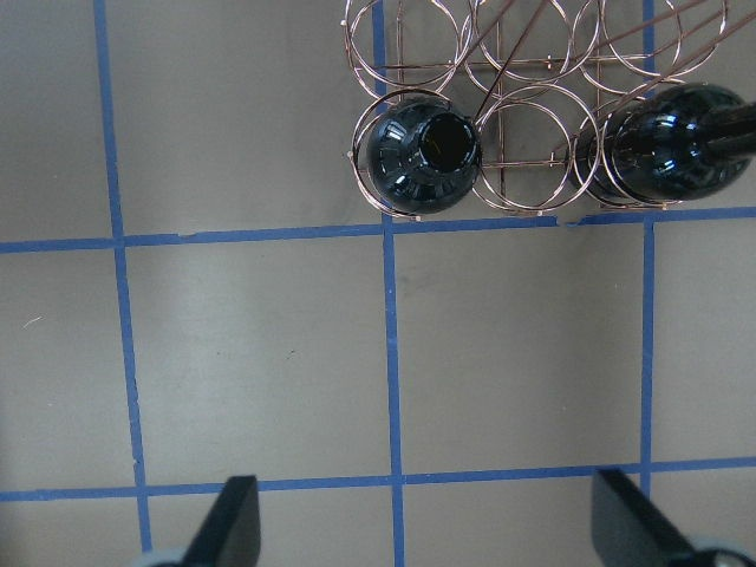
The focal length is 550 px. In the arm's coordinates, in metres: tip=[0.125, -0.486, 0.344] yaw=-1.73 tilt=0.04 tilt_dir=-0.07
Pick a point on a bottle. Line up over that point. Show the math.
Bottle: at (423, 147)
Where the gripper would land: (396, 325)
Gap right in the image: about 0.008 m
Gap up in the image: about 0.113 m
Image right, in the arm's axes = (cos(yaw), sin(yaw)) = (cos(-1.73), sin(-1.73)) = (-0.159, -0.987)
Image up, in the arm's axes = (-sin(yaw), cos(yaw)) = (0.987, -0.159)
Move = gap right * image right + gap up * image up = 0.008 * (-0.159, -0.987) + 0.113 * (0.987, -0.159) = (0.110, -0.026) m
Target = tip + move = (0.125, -0.486) + (0.110, -0.026) = (0.235, -0.512) m
Distance to move = sqrt(0.110^2 + (-0.026)^2) = 0.113 m
Lined up to begin with (within 0.02 m)? 0.113 >= 0.02, so no
